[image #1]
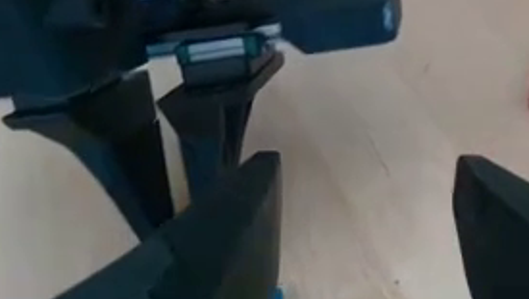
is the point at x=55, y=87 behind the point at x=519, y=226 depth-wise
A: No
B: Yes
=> B
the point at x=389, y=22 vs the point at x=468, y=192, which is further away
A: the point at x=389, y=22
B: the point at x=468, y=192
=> A
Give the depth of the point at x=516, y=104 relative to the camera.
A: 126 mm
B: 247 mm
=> B
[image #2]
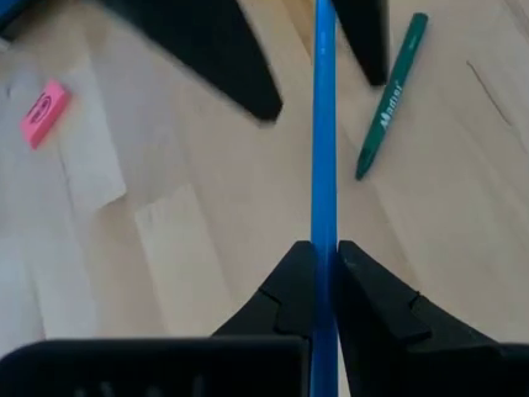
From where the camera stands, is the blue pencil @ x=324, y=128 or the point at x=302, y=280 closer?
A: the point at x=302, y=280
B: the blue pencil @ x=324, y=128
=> A
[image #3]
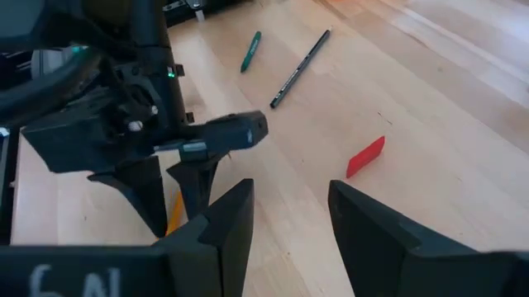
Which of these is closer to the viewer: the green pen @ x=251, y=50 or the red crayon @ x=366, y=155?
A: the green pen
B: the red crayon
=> B
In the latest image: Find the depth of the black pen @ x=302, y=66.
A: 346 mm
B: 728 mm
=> A
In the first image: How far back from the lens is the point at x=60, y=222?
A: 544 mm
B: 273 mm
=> B
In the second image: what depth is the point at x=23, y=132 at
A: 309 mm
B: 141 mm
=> A
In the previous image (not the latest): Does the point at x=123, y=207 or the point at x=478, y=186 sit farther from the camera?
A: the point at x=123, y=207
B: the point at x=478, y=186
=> A
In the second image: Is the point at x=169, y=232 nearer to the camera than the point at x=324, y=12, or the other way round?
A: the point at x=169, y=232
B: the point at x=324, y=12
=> B
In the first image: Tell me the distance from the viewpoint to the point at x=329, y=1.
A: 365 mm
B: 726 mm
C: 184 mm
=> C
